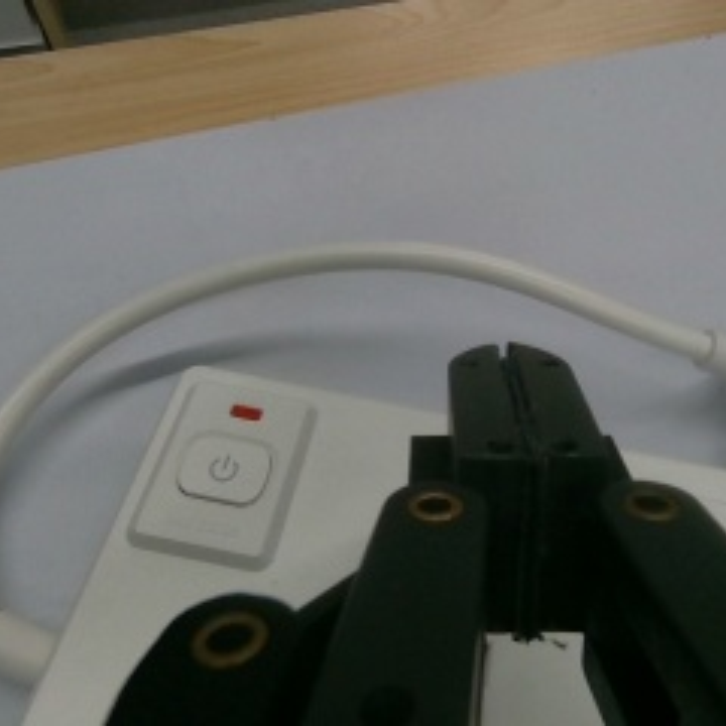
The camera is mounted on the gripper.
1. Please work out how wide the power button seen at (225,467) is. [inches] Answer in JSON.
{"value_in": 0.7}
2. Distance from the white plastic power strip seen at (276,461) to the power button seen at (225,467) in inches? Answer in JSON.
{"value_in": 0.4}
